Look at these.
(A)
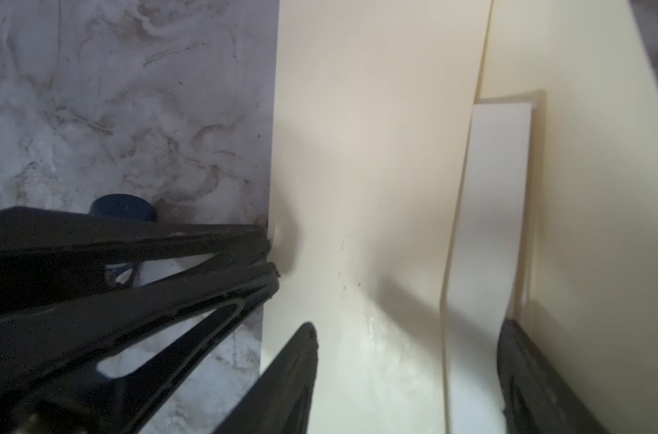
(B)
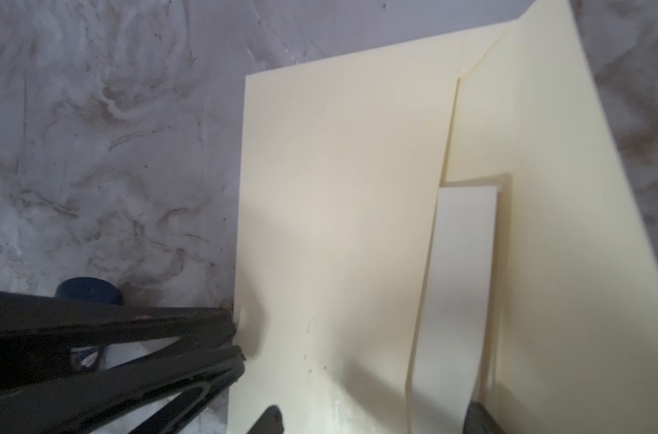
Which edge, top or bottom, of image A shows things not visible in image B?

Bottom

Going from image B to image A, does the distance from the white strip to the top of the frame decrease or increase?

Decrease

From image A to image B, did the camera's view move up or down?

Up

